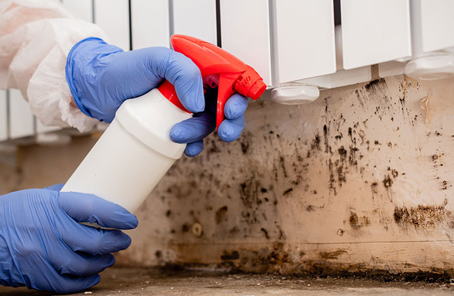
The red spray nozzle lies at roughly 59cm from the camera.
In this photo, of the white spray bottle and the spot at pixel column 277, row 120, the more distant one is the spot at pixel column 277, row 120.
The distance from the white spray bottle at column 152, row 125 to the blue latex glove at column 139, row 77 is 6cm.
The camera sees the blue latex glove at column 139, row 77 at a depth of 61cm.
